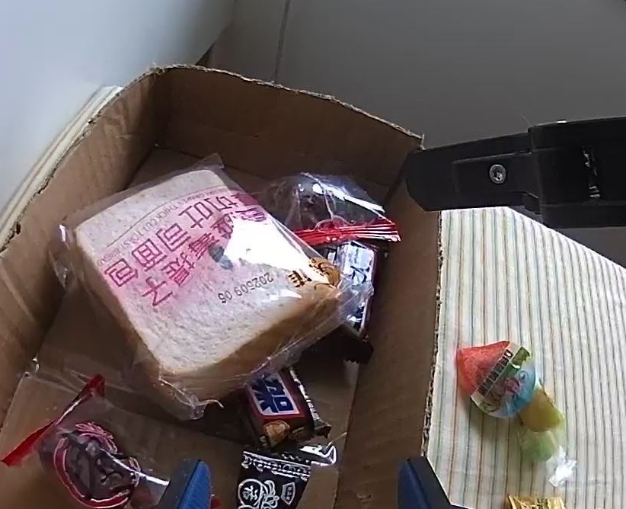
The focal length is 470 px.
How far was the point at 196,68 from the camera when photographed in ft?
0.833

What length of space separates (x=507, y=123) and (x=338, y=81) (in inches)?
10.74

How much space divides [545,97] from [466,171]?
636 mm

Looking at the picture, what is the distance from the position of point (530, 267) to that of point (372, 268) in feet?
0.498

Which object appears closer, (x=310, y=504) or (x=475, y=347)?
(x=310, y=504)

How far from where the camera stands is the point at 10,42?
0.655 feet

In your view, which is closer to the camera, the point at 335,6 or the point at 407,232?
the point at 407,232

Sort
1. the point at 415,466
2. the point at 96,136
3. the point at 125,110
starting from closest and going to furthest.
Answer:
the point at 415,466 → the point at 96,136 → the point at 125,110

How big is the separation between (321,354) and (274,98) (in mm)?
149

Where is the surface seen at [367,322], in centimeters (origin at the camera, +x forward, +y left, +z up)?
(23.4, -2.8, -3.4)

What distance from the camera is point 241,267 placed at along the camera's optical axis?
180 mm

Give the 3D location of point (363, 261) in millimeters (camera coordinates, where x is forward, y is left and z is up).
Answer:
(233, -25, -3)

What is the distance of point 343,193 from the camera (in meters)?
0.230

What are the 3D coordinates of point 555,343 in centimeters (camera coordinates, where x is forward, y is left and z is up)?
(28.2, -16.6, -5.4)

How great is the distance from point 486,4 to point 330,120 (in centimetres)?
45.7

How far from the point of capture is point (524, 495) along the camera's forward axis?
21.2 cm

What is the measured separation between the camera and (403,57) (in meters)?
0.644

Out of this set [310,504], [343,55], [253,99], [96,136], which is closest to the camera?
[310,504]

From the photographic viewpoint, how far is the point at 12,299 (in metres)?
0.165

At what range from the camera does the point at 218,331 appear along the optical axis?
166 mm

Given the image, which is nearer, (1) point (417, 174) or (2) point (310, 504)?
(1) point (417, 174)

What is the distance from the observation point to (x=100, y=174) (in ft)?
0.735

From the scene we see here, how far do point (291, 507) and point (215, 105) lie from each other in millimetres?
224
